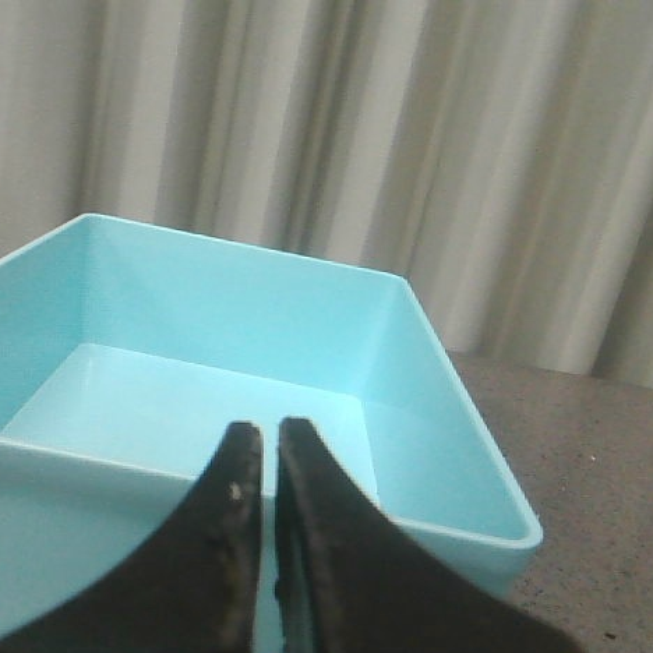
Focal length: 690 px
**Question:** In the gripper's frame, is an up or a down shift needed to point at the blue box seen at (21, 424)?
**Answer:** down

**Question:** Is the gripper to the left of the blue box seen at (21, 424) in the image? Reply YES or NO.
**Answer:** NO

